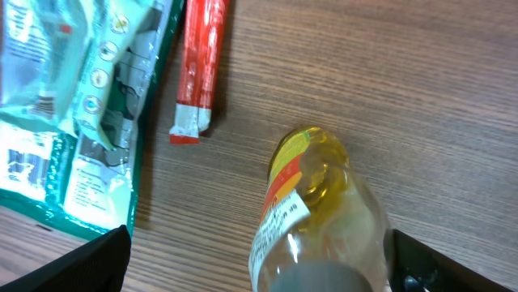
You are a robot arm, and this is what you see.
Is the green package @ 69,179's pixel x-coordinate greater than half the image width? no
Sweeping a sheet leftward across the whole view, which ends up covered last: the red packet @ 205,17 or the green package? the green package
